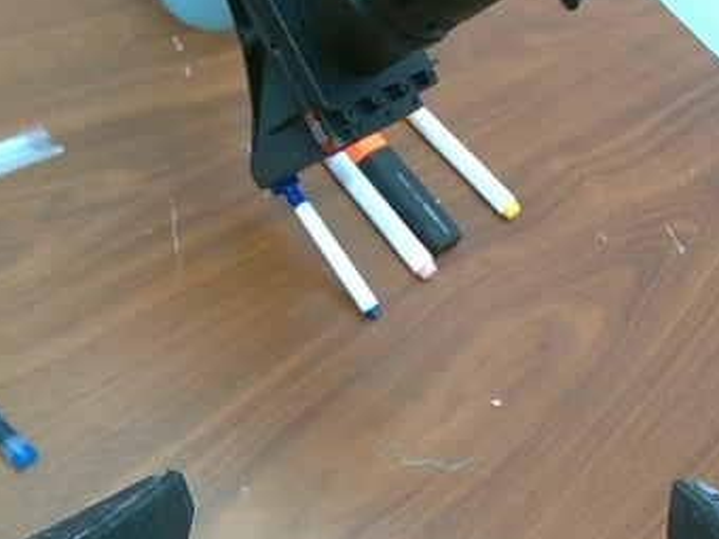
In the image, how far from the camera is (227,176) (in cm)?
48.5

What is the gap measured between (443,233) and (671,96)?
0.974 ft

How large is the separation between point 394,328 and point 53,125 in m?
0.211

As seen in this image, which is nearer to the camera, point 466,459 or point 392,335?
point 466,459

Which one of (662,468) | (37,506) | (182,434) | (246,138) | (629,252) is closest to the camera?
(37,506)

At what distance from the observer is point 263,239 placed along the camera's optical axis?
18.32 inches

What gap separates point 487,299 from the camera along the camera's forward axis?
0.486 metres

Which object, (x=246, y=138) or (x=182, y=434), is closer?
(x=182, y=434)

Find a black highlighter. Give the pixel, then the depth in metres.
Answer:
(415, 203), 0.495 metres

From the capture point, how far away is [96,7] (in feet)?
1.749

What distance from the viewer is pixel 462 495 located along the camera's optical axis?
0.406m

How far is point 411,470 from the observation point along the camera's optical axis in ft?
1.337

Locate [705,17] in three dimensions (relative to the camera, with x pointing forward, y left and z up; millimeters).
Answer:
(784, -333, 243)

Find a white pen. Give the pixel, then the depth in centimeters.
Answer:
(330, 250), 46.3 centimeters

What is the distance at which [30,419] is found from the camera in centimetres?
37.5

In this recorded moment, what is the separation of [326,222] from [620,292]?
194mm

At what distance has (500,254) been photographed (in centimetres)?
50.9

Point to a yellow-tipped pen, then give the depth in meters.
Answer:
[468,165], 0.536 meters

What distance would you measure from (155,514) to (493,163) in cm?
45.5

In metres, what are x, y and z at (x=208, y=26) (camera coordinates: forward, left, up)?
(0.546, 0.092, 0.149)
